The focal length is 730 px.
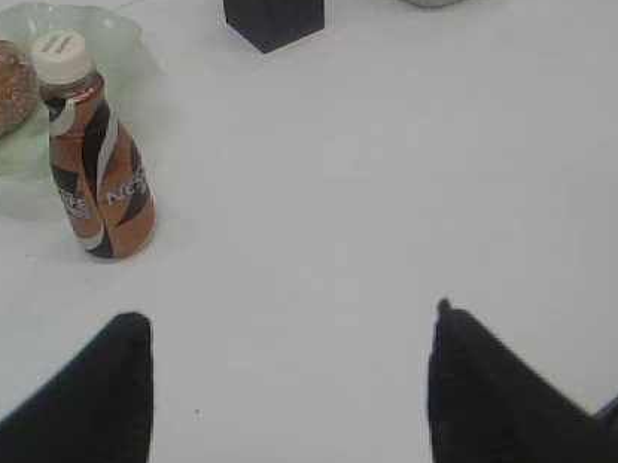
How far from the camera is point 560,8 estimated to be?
69.8 centimetres

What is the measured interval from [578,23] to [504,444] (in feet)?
2.205

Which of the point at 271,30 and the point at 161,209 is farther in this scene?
the point at 271,30

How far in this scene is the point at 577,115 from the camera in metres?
0.601

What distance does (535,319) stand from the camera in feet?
1.570

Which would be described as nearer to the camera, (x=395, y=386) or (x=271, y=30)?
(x=395, y=386)

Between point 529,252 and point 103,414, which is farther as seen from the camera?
point 529,252

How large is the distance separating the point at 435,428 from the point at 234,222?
42.5cm

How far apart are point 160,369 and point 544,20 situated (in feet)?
1.574

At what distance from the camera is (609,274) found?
1.639 ft

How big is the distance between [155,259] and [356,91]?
0.773ft

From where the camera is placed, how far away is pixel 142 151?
0.588m

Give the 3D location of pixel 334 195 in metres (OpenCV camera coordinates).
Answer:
(0.019, -0.027, 0.551)

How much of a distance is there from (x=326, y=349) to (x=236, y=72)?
0.971 ft

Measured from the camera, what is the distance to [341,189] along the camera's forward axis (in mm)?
554

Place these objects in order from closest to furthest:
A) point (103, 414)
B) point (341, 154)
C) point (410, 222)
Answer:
point (103, 414)
point (410, 222)
point (341, 154)

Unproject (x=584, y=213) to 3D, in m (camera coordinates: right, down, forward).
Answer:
(0.195, -0.013, 0.534)

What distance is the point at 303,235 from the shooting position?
526mm

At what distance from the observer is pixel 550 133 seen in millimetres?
589

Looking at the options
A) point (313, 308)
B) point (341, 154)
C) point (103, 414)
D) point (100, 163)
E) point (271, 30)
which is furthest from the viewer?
point (271, 30)

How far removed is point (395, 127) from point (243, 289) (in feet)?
0.646

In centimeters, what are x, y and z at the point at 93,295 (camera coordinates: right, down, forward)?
(-14.6, 4.3, 49.6)

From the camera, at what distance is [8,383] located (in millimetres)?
455
